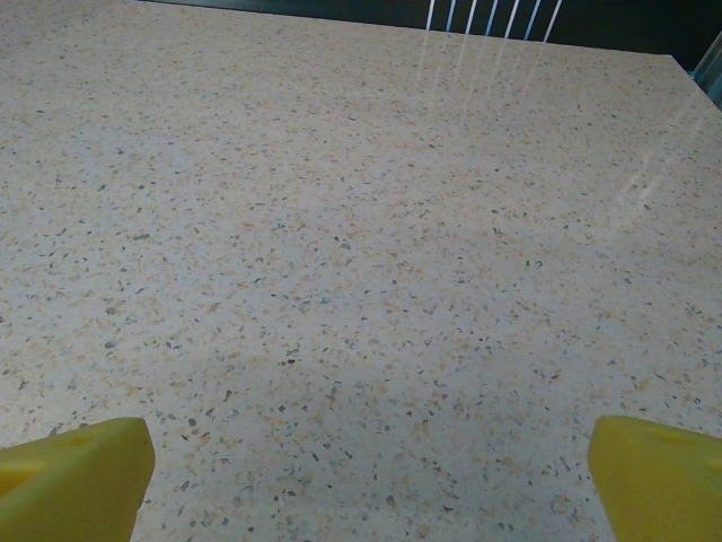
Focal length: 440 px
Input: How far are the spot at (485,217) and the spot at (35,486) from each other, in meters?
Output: The distance is about 0.227 m.
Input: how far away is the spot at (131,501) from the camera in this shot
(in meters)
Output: 0.089 m, roughly.
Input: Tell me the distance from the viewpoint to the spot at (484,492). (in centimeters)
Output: 15.7 cm.
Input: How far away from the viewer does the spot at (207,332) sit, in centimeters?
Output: I'd say 18.8 cm.
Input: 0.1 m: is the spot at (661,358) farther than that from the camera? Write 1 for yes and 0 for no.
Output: 1
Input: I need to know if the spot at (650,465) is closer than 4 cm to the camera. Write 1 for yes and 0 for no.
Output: 0
